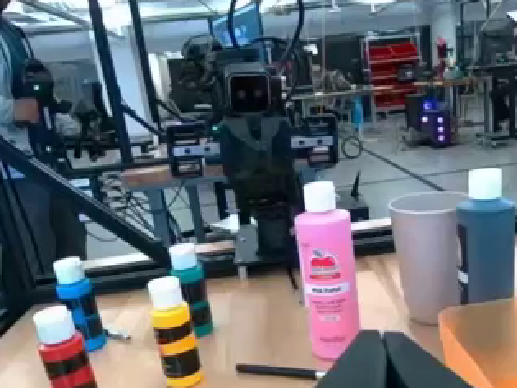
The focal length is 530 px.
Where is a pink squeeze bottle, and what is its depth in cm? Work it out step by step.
Position in the image: (322, 224)
Endpoints: (303, 272), (355, 267)
Span in the image = √((355 - 303)² + (272 - 267)²) = 52 px
Real span ≈ 4.7 cm
Depth = focal length × real span / span in the image = 530 × 4.7 / 52 = 47.9 cm
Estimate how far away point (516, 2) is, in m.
4.795
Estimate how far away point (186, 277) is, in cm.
56.1
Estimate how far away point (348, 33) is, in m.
4.737
